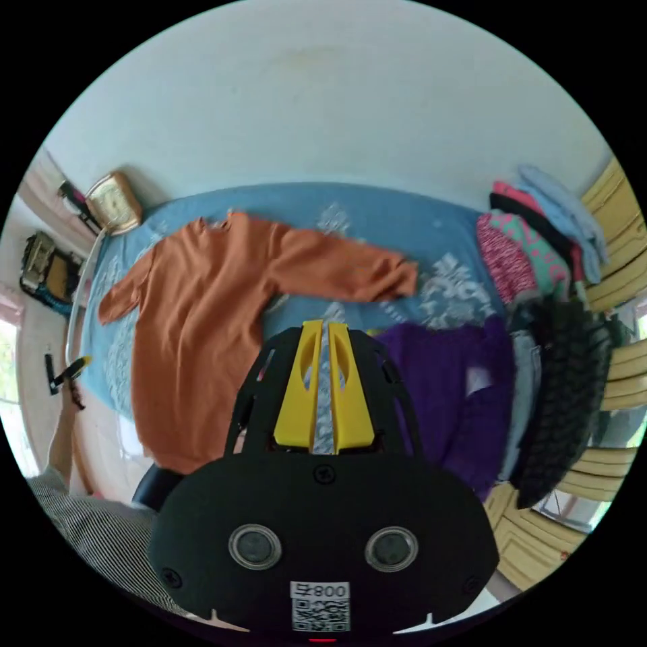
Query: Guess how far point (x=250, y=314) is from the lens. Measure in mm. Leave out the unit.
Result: 399
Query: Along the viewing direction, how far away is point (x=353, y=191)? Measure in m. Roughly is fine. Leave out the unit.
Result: 0.50
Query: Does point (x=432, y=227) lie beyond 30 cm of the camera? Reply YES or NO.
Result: YES
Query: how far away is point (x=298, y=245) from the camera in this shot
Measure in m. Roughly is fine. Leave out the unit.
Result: 0.42
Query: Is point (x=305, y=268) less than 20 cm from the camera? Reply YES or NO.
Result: NO
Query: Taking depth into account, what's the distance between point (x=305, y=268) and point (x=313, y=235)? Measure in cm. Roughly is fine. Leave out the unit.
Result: 9
